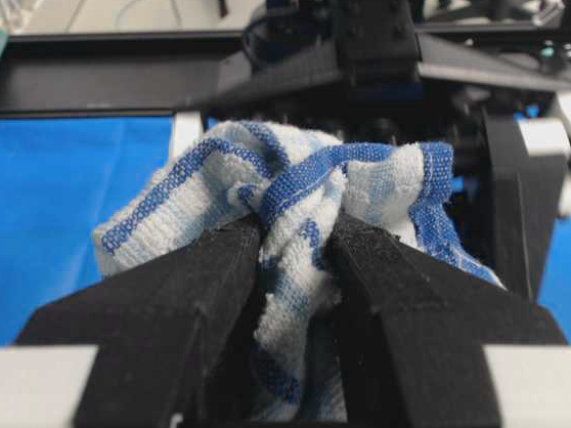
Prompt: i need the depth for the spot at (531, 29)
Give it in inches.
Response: 31.1 in

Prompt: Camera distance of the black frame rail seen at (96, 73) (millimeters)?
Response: 786 mm

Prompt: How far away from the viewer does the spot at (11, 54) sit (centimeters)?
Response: 82.8 cm

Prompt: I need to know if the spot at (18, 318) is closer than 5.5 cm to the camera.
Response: nope

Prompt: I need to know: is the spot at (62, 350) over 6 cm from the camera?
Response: yep

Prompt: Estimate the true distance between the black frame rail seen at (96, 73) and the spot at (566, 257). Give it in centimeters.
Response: 56.4 cm

